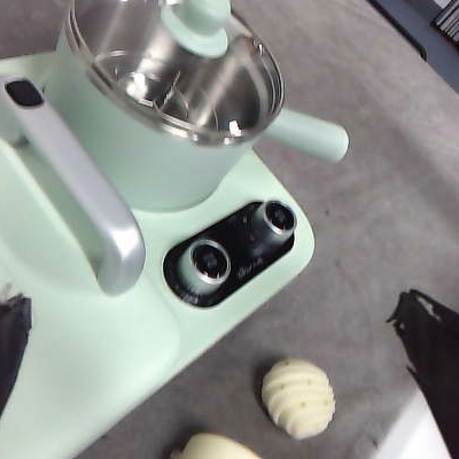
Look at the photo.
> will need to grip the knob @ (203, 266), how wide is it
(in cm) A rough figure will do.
Around 4 centimeters, I'd say.
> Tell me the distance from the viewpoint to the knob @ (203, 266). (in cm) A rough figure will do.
It's roughly 35 centimeters from the lens.
